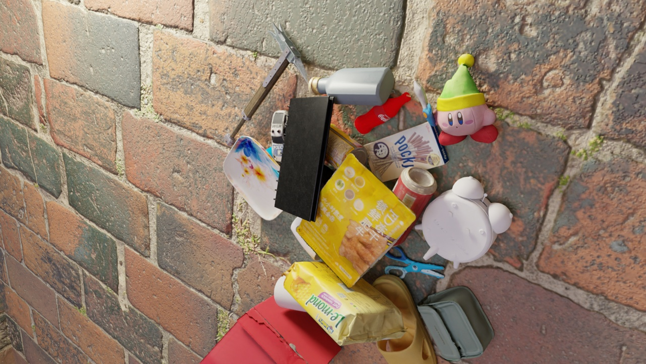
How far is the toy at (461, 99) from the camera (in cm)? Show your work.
Edges: (460, 55), (493, 142)
Physical span parallel to the image plane ≈ 15.2 cm
Span in the image = √((493 - 460)² + (142 - 55)²) = 93 px
Focal length ≈ 460 px
Distance = focal length · physical span / span in the image = 460 · 15.2 / 93 = 75.2 cm
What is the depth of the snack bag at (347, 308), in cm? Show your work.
Edges: (293, 262), (394, 338)
Physical span parallel to the image plane ≈ 25.2 cm
Span in the image = √((394 - 293)² + (338 - 262)²) = 126 px
Distance = focal length · physical span / span in the image = 460 · 25.2 / 126 = 92.0 cm
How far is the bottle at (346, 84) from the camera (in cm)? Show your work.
Edges: (308, 86), (394, 86)
Physical span parallel to the image plane ≈ 16.0 cm
Span in the image = 394 - 308 = 86 px
Distance = focal length · physical span / span in the image = 460 · 16.0 / 86 = 85.6 cm
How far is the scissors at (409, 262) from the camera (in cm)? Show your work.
Edges: (386, 257), (443, 275)
Physical span parallel to the image plane ≈ 11.9 cm
Span in the image = √((443 - 386)² + (275 - 257)²) = 60 px
Distance = focal length · physical span / span in the image = 460 · 11.9 / 60 = 91.2 cm
